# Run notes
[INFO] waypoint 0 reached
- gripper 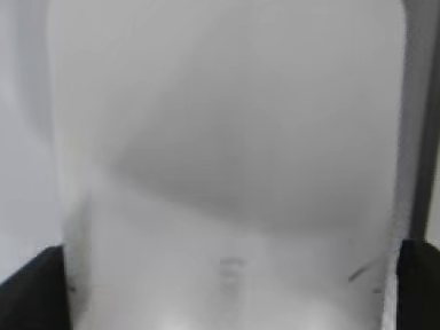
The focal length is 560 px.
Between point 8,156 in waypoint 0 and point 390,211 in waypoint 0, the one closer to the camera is point 390,211 in waypoint 0.
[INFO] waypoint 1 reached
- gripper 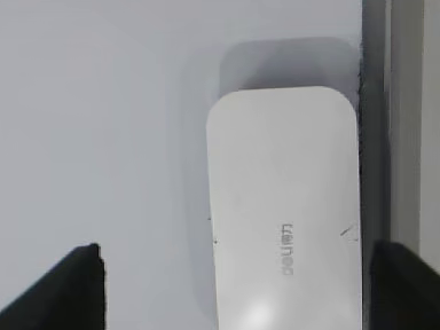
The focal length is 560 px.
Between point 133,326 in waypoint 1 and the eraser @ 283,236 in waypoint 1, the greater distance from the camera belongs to point 133,326 in waypoint 1.
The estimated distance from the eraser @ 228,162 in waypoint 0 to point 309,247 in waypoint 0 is 23 mm.
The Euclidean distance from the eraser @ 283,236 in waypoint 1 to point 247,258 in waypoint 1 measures 19 mm.
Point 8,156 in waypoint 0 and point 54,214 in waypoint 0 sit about 18 mm from each other.
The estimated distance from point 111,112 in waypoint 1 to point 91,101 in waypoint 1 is 11 mm.
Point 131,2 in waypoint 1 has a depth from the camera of 252 mm.
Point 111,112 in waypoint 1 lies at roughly 262 mm from the camera.
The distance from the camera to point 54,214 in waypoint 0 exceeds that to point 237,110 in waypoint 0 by 40 mm.
